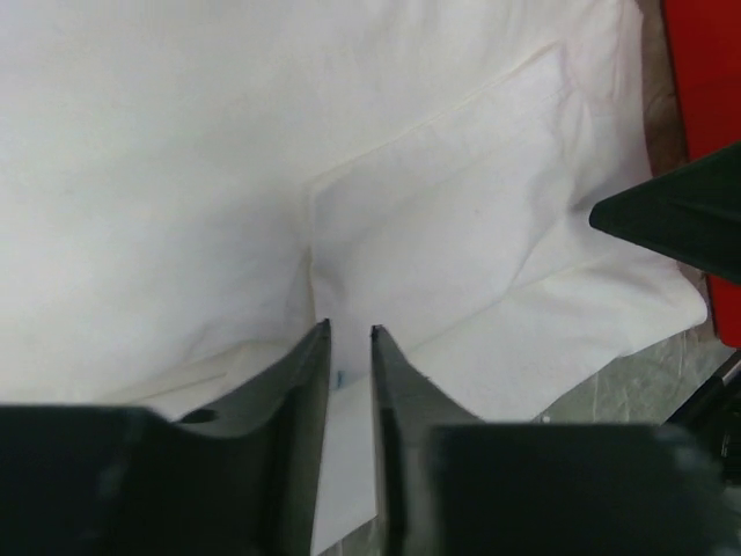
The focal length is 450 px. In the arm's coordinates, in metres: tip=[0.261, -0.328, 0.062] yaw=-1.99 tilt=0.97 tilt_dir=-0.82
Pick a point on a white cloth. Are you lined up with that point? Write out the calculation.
White cloth: pixel (199, 151)
Spot straight below the gripper: (299, 320)
Offset right in the picture ≈ -0.041 m
Offset up in the picture ≈ 0.064 m
Picture right, in the arm's axes = (cos(yaw), sin(yaw)) = (cos(-1.99), sin(-1.99)) = (-0.407, -0.913)
Picture up, in the arm's axes = (-sin(yaw), cos(yaw)) = (0.913, -0.407)
Move = offset right * picture right + offset up * picture up = -0.041 * (-0.407, -0.913) + 0.064 * (0.913, -0.407) = (0.075, 0.011) m
Target = tip + move = (0.261, -0.328) + (0.075, 0.011) = (0.336, -0.317) m
Length of the move = sqrt(0.075^2 + 0.011^2) = 0.076 m
Lined up (within 0.02 m)? 0.076 >= 0.02, so no
